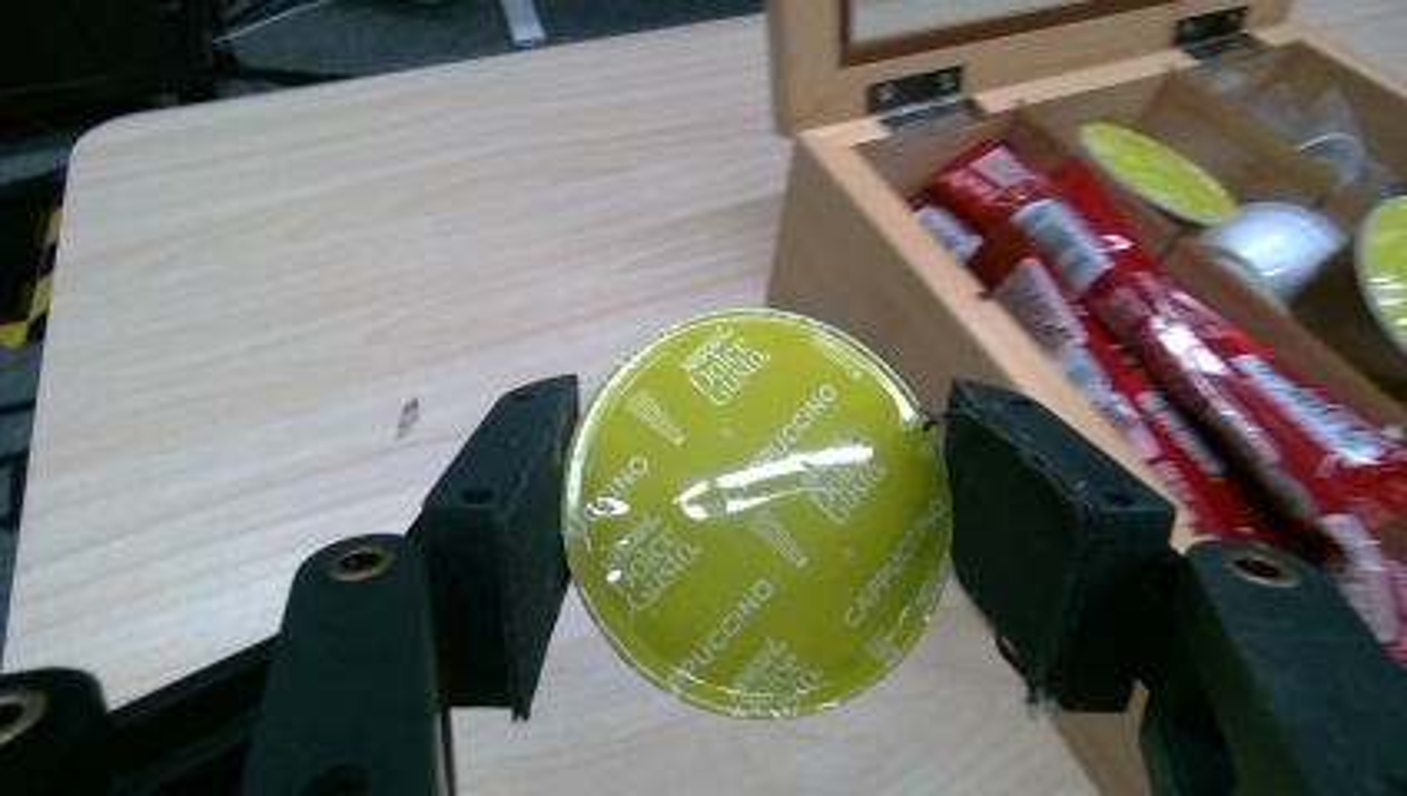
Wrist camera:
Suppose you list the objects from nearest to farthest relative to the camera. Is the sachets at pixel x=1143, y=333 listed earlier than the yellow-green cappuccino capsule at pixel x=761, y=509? no
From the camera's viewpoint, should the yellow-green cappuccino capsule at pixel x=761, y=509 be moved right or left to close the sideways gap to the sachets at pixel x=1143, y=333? right
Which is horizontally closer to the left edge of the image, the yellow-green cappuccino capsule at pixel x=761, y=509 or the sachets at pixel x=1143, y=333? the yellow-green cappuccino capsule
